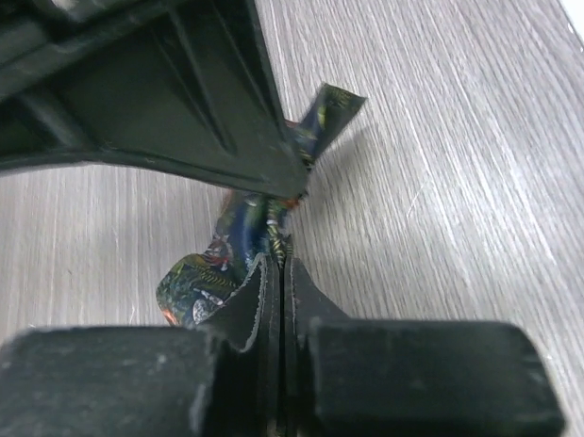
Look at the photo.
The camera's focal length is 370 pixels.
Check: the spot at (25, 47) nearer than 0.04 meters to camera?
nope
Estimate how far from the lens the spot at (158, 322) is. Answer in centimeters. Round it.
It's 24 centimeters away.
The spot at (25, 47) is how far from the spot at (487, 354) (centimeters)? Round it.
10 centimeters or so.
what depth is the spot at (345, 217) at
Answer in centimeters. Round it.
Depth: 20 centimeters.
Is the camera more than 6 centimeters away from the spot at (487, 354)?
nope
